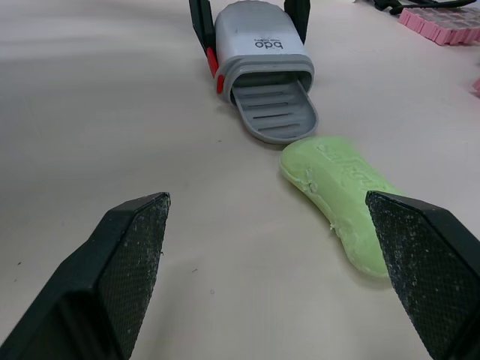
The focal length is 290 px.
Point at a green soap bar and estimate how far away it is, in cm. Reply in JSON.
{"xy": [324, 166], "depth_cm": 15.3}
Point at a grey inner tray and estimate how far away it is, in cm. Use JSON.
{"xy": [277, 112], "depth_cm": 21.6}
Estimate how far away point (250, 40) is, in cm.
20.4
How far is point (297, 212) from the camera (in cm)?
15.9
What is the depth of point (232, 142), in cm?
19.4
